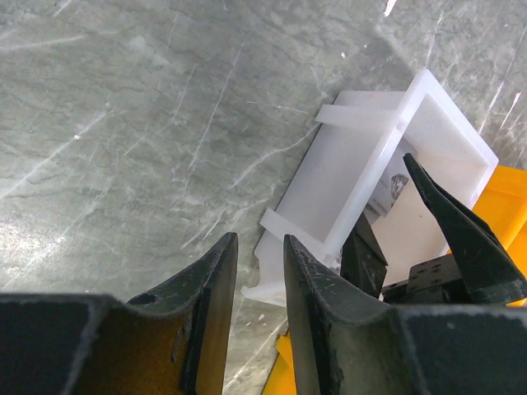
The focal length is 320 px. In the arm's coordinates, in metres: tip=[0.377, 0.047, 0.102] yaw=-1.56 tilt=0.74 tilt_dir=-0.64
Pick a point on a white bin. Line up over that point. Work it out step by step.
White bin: pixel (344, 162)
Where the gripper would land: (204, 191)
Offset right in the picture ~ 0.081 m
Offset up in the picture ~ 0.022 m
Picture right, in the arm's axes = (cos(yaw), sin(yaw)) = (cos(-1.56), sin(-1.56)) = (0.011, -1.000)
Picture up, in the arm's axes = (-sin(yaw), cos(yaw)) = (1.000, 0.011)
Move = offset right * picture right + offset up * picture up = 0.081 * (0.011, -1.000) + 0.022 * (1.000, 0.011) = (0.023, -0.081) m
Target = tip + move = (0.377, 0.047) + (0.023, -0.081) = (0.400, -0.034) m
Distance to move = sqrt(0.023**2 + (-0.081)**2) = 0.084 m
Lined up to begin with (within 0.02 m)? 0.084 >= 0.02, so no
